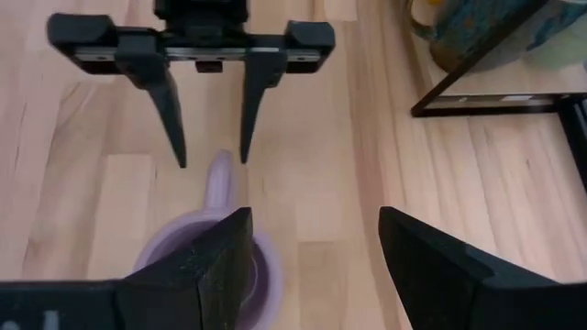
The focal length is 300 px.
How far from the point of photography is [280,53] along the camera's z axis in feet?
0.657

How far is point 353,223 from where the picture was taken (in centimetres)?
29.4

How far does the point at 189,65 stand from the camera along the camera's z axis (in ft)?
1.058

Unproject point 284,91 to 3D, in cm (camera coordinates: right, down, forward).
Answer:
(-0.8, -8.4, 33.0)

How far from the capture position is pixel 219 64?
8.85 inches

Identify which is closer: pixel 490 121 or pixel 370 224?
pixel 370 224

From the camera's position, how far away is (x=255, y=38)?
210 mm

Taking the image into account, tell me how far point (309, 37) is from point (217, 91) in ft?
0.480

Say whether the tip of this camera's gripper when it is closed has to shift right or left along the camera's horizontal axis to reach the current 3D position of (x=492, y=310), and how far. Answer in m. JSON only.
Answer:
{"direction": "right", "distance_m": 0.027}

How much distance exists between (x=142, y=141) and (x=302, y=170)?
0.159m

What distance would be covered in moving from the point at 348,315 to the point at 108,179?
0.252 meters

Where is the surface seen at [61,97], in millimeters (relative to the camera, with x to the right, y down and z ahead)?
(-227, -69, 291)

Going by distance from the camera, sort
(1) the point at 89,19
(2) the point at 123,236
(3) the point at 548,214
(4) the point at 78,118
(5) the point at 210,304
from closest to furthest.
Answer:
(5) the point at 210,304 → (1) the point at 89,19 → (2) the point at 123,236 → (4) the point at 78,118 → (3) the point at 548,214

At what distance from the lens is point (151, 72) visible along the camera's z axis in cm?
18.9

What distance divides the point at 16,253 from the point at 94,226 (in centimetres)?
6.0

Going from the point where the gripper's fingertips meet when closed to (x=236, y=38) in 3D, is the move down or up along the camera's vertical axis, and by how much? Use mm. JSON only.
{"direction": "up", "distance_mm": 108}

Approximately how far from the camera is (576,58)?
0.312 m

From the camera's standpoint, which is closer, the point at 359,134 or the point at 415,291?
the point at 415,291

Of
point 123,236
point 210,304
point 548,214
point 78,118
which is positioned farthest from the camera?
point 548,214

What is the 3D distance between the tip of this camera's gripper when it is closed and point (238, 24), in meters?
0.156

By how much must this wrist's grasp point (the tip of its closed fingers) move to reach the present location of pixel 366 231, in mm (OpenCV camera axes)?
(63, 45, 185)

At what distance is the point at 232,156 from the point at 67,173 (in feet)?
0.491

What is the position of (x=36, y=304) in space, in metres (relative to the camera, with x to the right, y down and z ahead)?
(-0.030, 0.016, 0.035)

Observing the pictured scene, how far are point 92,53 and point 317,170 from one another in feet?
0.684

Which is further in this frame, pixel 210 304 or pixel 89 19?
pixel 89 19

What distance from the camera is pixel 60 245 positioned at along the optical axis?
0.822 ft

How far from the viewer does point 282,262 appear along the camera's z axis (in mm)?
273
